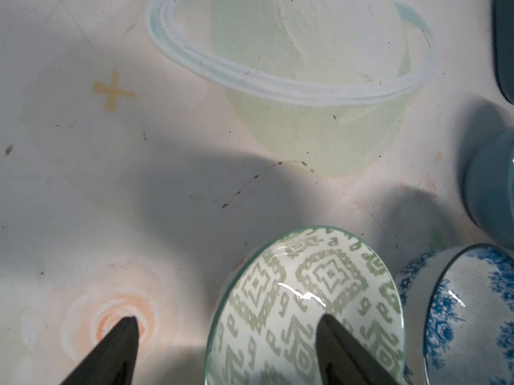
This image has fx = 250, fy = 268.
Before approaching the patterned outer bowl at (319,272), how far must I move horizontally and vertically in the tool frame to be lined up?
Right: 2.3 in, then down: 1.2 in
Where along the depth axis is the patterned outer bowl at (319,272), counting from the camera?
About 6.0 in
